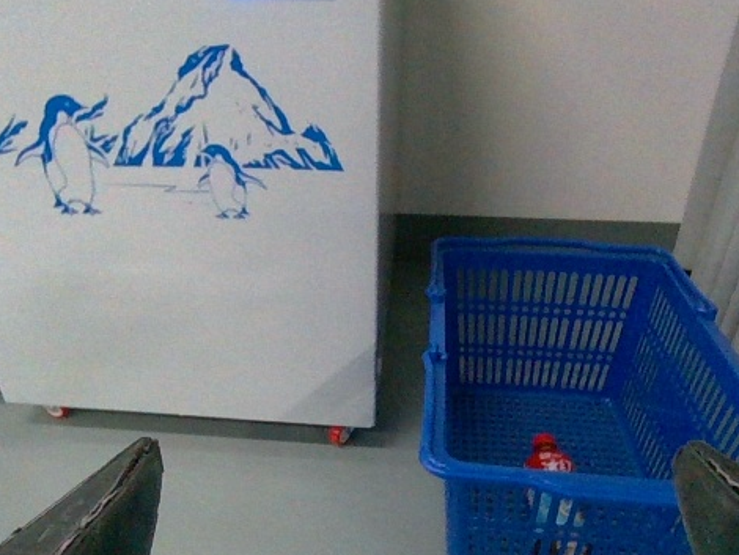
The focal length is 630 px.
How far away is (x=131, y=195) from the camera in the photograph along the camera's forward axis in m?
0.67

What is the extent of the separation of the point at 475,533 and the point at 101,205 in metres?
0.52

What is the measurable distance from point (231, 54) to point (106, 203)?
0.21m

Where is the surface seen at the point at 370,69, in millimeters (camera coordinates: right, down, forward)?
(0, -190, 589)

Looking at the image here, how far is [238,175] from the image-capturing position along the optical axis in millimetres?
652

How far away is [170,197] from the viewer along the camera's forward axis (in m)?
0.67

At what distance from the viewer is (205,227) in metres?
0.67

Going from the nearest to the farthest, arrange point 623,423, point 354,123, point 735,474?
1. point 735,474
2. point 354,123
3. point 623,423

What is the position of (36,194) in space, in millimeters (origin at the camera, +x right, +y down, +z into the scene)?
(-360, -90, 677)

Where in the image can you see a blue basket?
(613, 491)

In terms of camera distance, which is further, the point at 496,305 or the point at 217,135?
the point at 496,305

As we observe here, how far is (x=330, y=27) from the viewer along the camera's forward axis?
573 millimetres

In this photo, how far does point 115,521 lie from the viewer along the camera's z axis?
0.264 ft

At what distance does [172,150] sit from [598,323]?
2.067ft

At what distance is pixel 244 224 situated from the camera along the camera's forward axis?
2.213 feet

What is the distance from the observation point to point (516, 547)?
0.61 metres

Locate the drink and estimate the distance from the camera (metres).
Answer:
(546, 453), 0.806 metres

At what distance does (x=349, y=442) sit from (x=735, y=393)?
47.7cm

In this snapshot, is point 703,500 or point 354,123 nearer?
point 703,500
